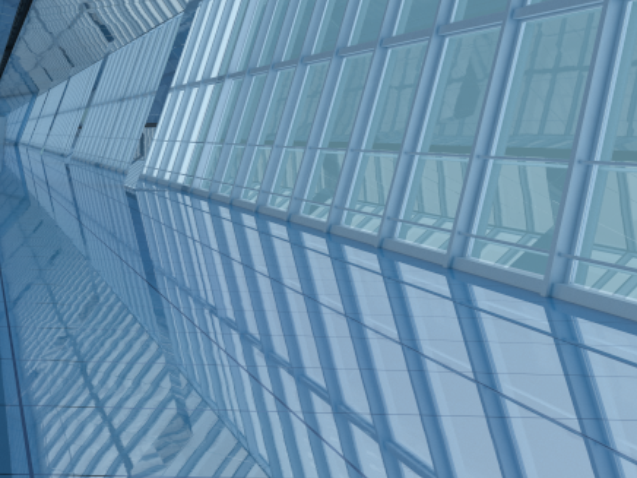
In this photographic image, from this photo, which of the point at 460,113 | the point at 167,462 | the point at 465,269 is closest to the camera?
the point at 167,462

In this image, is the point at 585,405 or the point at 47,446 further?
the point at 585,405

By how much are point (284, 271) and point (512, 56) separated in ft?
10.1

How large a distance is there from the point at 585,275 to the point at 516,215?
3132 millimetres

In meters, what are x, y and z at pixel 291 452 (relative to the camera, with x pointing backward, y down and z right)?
(-4.60, 0.64, -0.10)

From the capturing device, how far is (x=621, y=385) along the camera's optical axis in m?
6.40

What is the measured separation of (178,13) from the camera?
119 feet

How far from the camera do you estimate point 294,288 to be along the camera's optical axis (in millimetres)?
9501

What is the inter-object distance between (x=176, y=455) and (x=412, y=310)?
172 inches

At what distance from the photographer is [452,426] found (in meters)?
5.22

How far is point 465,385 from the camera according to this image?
20.0 feet

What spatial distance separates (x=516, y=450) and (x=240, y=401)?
1078 mm

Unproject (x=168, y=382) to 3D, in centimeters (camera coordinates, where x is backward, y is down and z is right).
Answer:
(-566, 55, -62)

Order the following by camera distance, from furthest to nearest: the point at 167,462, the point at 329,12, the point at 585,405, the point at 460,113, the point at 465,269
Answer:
1. the point at 329,12
2. the point at 460,113
3. the point at 465,269
4. the point at 585,405
5. the point at 167,462

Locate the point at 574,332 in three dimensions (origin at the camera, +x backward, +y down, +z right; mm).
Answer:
(-8131, 459, 1454)

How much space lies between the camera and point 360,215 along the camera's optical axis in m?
30.1

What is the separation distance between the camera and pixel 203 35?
25854mm

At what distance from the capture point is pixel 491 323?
27.2 feet

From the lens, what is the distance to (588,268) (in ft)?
113

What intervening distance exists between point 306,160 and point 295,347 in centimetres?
1106

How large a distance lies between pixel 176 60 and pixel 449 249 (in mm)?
15226

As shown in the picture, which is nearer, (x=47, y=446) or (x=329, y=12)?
(x=47, y=446)

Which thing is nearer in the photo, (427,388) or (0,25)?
(427,388)
